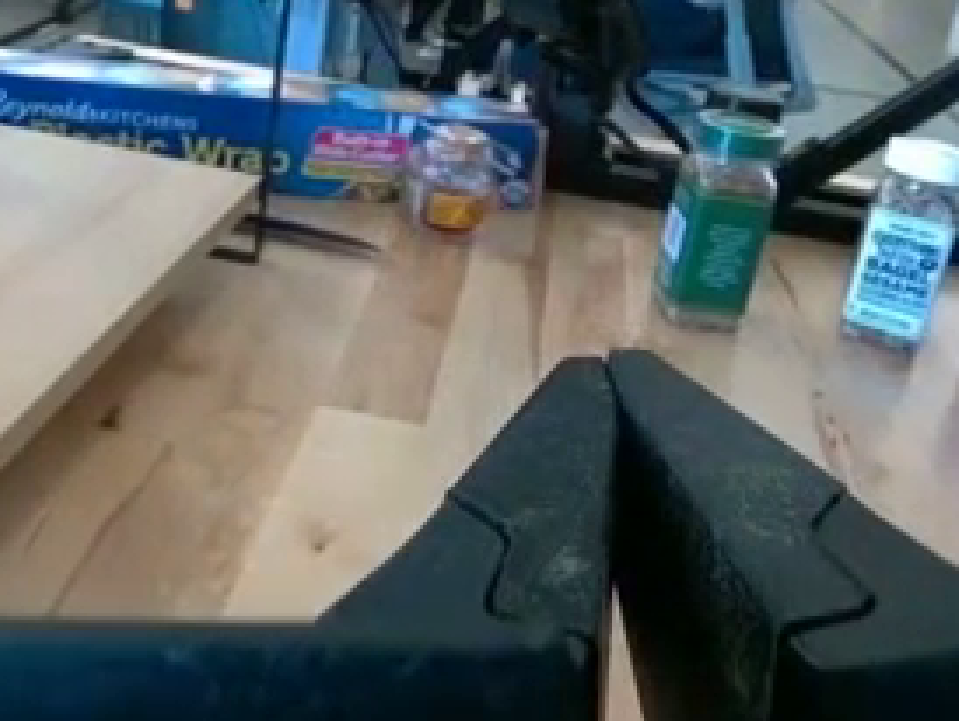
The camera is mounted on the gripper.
A guess about which side of the white lid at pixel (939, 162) the green-lidded spice jar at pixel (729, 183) is on turned out correct. Which side was guessed, right or left?
Left
Suppose a gust pushed the white lid rightward in the camera's view. Would that bring it nearer to the green-lidded spice jar side to side?
No
